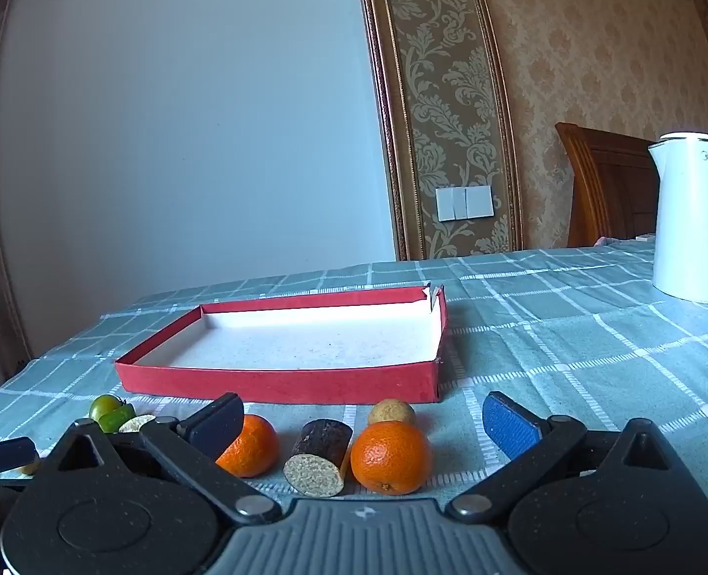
(1) I'm trying to tell which is farther from the camera, point (x=497, y=22) or the counter @ (x=566, y=334). Answer in a sentence.
Solution: I'd go with point (x=497, y=22).
(2) Compute the depth of point (x=449, y=411) in camera coordinates. Answer in a sentence.
Solution: Point (x=449, y=411) sits about 24.6 cm away.
(3) Check whether the distance from the camera to point (x=374, y=295) is below 20 cm.
Solution: no
(4) What's the camera's distance to point (x=414, y=458)? Tell me briefly.
Solution: Around 16.6 cm.
